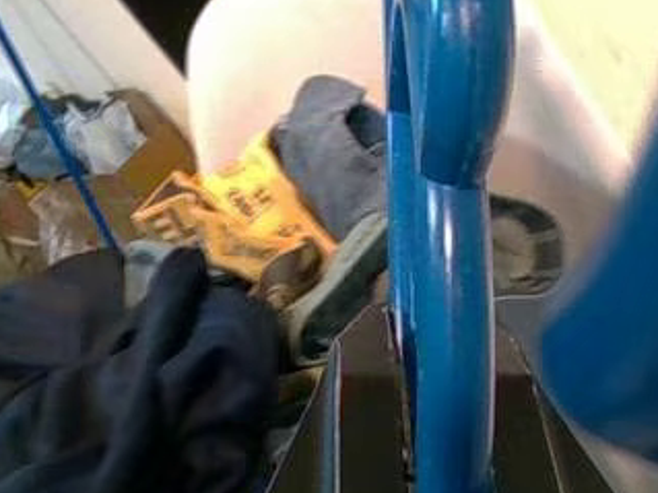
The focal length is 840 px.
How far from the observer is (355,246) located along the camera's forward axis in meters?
0.33

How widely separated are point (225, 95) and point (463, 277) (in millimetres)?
575

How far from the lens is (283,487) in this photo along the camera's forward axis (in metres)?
0.07

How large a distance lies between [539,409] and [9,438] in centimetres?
28.9

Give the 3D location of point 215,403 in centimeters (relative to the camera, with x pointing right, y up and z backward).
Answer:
(-4.0, -5.6, -30.1)

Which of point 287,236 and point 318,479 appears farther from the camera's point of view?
point 287,236

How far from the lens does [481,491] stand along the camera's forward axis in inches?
2.76

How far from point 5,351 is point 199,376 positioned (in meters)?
0.15

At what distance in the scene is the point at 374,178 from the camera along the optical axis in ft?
1.15

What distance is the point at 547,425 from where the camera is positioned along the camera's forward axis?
0.08 meters

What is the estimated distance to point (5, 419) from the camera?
1.096ft

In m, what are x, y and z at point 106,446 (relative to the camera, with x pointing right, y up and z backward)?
(-0.078, -0.070, -0.296)

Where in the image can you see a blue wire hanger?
[442, 349]

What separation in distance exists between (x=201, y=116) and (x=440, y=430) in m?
0.59

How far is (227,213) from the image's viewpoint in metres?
0.42

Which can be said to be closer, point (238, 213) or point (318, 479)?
point (318, 479)

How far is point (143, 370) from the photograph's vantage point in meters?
0.30
